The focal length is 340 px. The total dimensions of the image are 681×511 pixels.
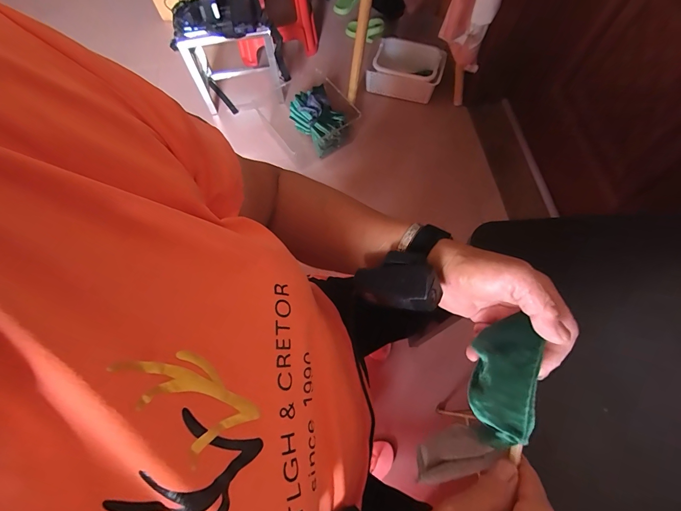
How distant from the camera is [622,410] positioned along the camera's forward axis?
0.49 metres

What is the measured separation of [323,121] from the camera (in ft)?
4.20

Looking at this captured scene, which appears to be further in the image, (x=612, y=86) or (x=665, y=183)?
(x=612, y=86)

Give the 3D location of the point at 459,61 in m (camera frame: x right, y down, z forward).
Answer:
(0.469, -0.763, 1.324)

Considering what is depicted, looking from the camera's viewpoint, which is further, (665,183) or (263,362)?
(665,183)

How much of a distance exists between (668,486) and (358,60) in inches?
53.03

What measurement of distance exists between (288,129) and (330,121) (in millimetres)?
244

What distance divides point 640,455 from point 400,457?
1.978 ft

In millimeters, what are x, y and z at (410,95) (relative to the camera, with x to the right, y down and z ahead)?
(297, -677, 1422)

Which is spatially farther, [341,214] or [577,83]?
[577,83]

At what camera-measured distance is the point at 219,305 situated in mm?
192

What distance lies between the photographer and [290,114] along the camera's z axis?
1.39m

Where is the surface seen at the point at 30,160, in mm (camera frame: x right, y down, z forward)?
(-131, -40, 142)

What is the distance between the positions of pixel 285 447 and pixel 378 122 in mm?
1522

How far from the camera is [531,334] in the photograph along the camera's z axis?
25.1 centimetres

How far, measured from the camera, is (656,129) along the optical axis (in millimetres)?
921

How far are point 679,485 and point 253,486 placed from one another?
23.65 inches

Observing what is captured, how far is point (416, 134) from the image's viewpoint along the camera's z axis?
57.84 inches

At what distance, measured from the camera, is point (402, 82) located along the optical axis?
138.2 cm

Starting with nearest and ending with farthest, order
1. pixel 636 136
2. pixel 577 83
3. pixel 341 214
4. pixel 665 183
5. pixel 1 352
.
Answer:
pixel 1 352 < pixel 341 214 < pixel 665 183 < pixel 636 136 < pixel 577 83

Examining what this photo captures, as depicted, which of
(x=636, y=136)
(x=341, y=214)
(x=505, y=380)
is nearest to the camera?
(x=505, y=380)

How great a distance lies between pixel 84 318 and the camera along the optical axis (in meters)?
0.14

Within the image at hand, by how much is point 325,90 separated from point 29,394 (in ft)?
4.47
